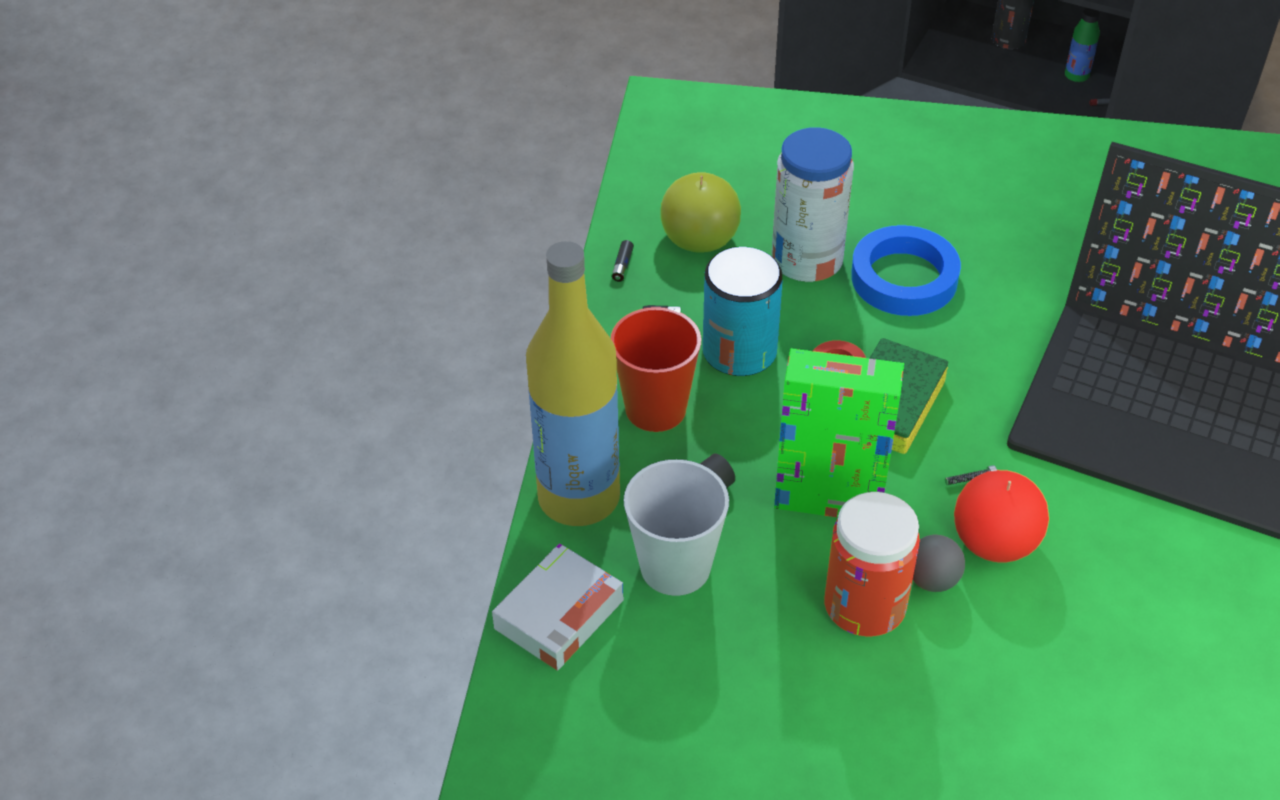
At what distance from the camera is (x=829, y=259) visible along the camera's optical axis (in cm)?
169.2

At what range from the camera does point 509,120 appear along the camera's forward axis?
10.109 feet

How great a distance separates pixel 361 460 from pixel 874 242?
1.083 m

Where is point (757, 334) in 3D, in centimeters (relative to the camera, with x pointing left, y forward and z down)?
(-11.2, 158.3, -6.3)

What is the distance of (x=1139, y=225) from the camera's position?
5.219ft

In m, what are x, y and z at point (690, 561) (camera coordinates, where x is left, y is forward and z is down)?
(-0.043, 1.406, 0.137)

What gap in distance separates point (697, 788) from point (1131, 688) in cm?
37.6

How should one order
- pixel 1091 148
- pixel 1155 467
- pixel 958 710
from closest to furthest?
pixel 958 710
pixel 1155 467
pixel 1091 148

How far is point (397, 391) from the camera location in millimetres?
2628

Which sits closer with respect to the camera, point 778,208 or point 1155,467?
point 1155,467

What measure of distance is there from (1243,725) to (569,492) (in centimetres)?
59.8

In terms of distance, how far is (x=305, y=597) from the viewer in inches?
93.04

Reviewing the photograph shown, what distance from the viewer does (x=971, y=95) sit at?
311.3 cm

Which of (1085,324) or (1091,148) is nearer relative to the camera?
(1085,324)

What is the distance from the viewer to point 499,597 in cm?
145.4

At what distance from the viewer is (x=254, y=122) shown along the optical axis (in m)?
3.084

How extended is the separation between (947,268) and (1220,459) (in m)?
0.333
